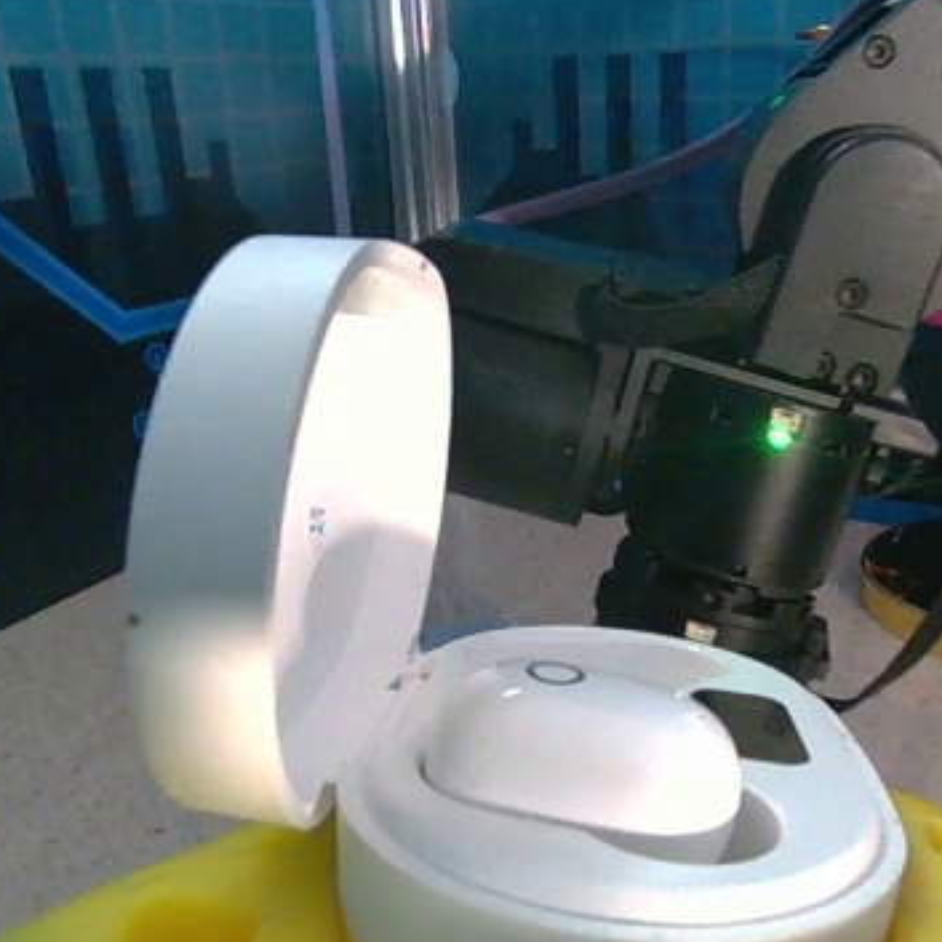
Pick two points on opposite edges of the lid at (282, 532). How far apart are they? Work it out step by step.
Physical size ≈ 3.6 cm
Edges: (237, 816), (330, 239)
Apparent size = √((330 − 237)² + (816 − 239)²) = 584 px
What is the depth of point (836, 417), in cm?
25.1
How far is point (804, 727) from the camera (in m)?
0.082
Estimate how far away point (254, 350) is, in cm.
5.7
